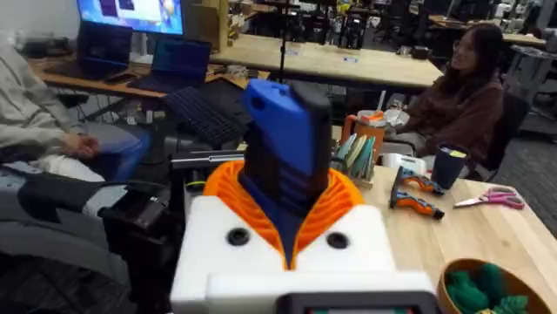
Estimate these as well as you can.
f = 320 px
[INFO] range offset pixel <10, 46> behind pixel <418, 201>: 2 feet.
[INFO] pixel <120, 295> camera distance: 5 feet.
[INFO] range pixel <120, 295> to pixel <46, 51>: 6 feet.
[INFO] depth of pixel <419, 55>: 8 feet.
